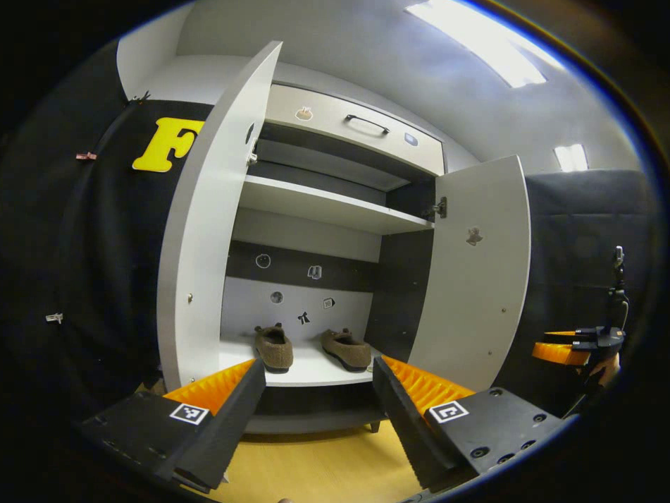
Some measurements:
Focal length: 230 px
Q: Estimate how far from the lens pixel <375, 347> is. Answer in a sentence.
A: The depth is 67.8 cm.
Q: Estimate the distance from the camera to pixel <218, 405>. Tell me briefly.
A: Close to 7.4 cm.
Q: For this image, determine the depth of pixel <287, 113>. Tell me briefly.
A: 41.7 cm or so.
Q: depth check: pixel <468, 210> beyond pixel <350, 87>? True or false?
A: False
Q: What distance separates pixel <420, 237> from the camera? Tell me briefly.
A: About 59.3 cm.
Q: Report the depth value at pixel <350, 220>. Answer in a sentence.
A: Pixel <350, 220> sits about 64.3 cm away.
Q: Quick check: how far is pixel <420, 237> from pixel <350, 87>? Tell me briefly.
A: 200.9 cm
